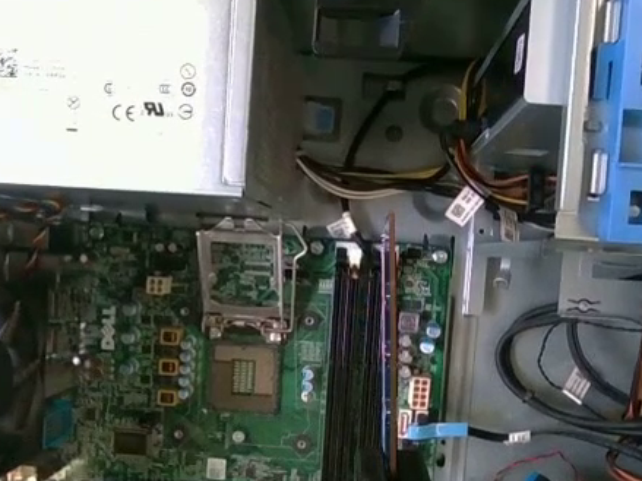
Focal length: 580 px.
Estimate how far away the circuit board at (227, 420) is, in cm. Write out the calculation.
Physical size ≈ 16.0 cm
Endpoints: (59, 410), (323, 426)
Apparent size = √((323 - 59)² + (426 - 410)²) = 264 px
Distance from the camera = focal length × physical size / apparent size = 580 × 16.0 / 264 = 35.2 cm
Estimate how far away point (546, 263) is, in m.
0.35
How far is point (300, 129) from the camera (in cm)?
33.5
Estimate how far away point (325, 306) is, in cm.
34.1
